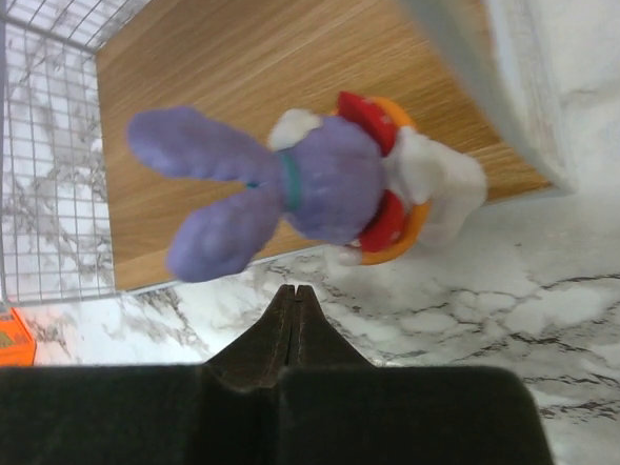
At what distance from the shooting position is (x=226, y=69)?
0.233 meters

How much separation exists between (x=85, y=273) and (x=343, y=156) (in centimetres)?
33.4

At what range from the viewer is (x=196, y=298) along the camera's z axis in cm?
26.9

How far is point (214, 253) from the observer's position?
0.288ft

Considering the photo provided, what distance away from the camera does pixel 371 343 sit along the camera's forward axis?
0.191m

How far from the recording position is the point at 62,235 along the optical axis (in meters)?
0.394

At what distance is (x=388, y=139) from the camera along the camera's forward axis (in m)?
0.116

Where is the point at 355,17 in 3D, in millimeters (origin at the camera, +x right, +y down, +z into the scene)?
(20, -95, 183)

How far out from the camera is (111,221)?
1.012 feet

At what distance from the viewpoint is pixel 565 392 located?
0.143 meters

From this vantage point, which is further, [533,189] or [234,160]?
[533,189]

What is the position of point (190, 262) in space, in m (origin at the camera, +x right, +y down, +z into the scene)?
(-0.026, 0.006, 0.089)

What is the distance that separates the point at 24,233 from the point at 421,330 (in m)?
0.456

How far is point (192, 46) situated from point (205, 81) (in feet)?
0.091

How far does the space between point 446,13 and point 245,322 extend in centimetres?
22.2

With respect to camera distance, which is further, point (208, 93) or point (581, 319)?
point (208, 93)

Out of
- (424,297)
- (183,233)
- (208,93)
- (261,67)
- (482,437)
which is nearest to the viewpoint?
(482,437)

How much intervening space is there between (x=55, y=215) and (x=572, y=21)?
43.3cm

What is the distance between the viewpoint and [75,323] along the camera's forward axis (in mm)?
376

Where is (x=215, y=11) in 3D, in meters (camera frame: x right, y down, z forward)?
(-0.055, -0.128, 0.240)

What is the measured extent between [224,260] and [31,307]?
1.496 feet

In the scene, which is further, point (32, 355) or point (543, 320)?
point (32, 355)

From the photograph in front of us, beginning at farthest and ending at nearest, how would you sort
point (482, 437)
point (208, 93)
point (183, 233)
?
point (208, 93)
point (183, 233)
point (482, 437)
